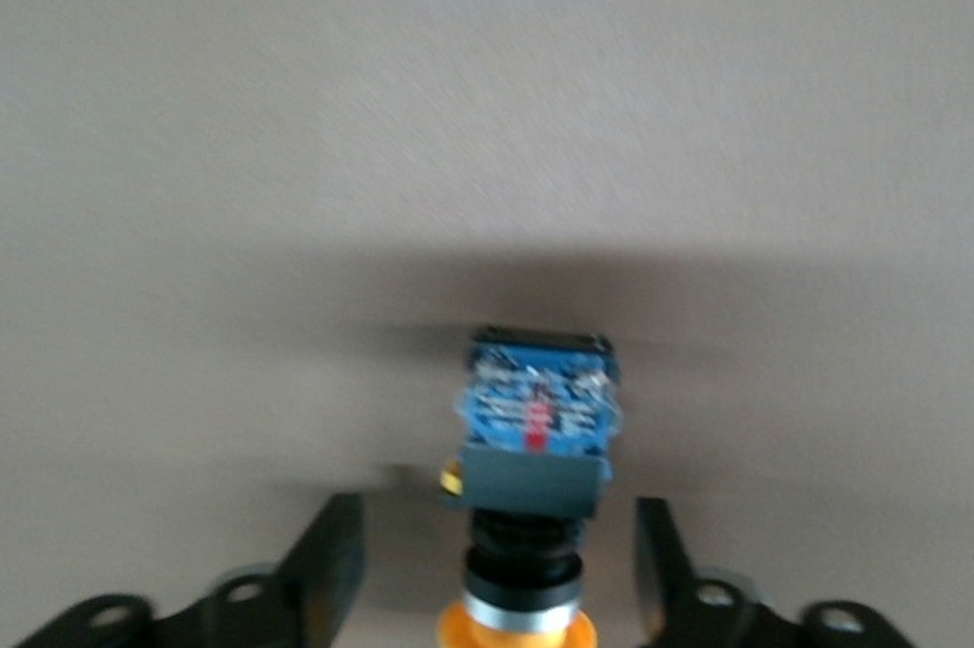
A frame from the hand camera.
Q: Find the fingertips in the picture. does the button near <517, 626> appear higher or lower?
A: lower
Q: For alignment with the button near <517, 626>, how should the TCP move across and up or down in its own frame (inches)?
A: 0.2 right and 0.6 down
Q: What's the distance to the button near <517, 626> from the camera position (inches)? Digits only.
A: 5.9
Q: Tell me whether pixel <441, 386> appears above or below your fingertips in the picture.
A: above
